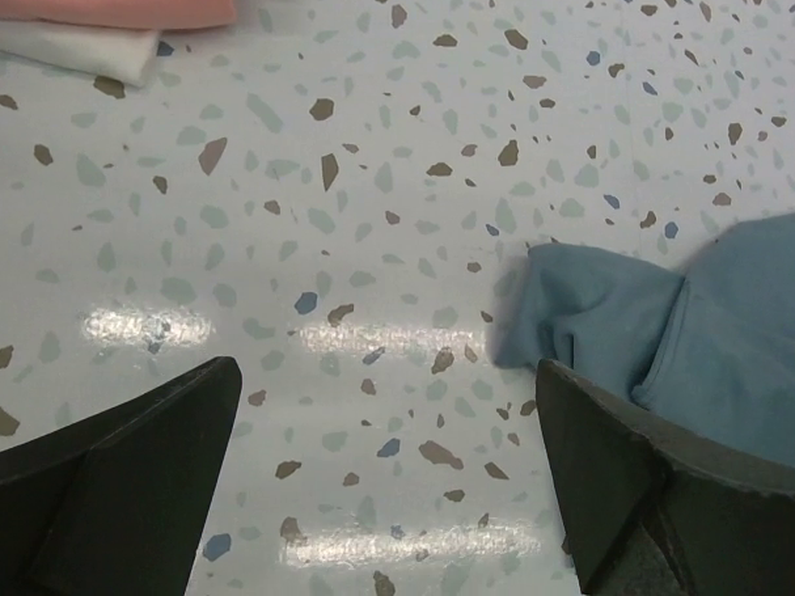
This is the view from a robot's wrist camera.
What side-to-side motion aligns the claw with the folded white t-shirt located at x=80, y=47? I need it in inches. Left: 7.3 in
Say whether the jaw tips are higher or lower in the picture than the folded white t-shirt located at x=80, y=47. Lower
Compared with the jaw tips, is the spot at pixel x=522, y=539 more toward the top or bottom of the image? Bottom
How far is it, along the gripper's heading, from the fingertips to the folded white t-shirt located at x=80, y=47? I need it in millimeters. ~221 mm
